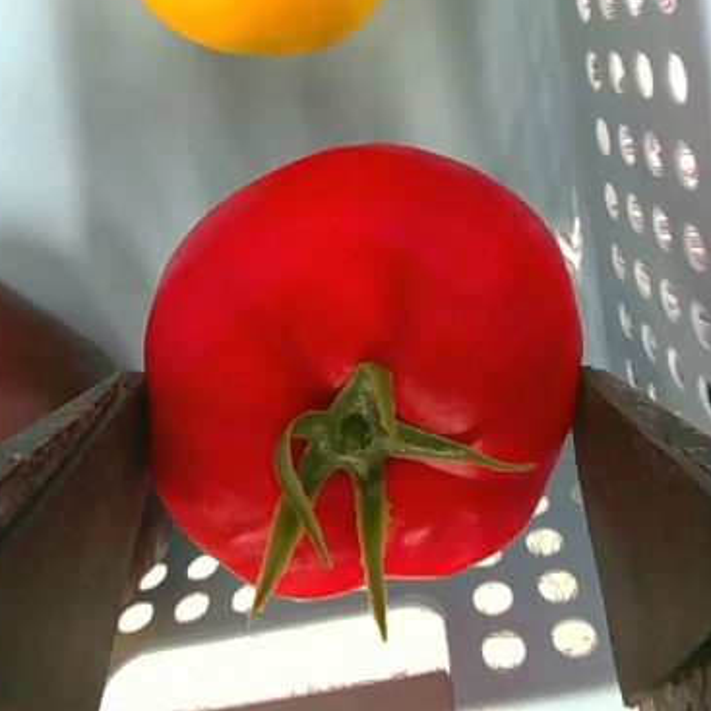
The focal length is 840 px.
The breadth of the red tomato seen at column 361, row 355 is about 73 mm.
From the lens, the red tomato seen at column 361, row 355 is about 121 mm away.
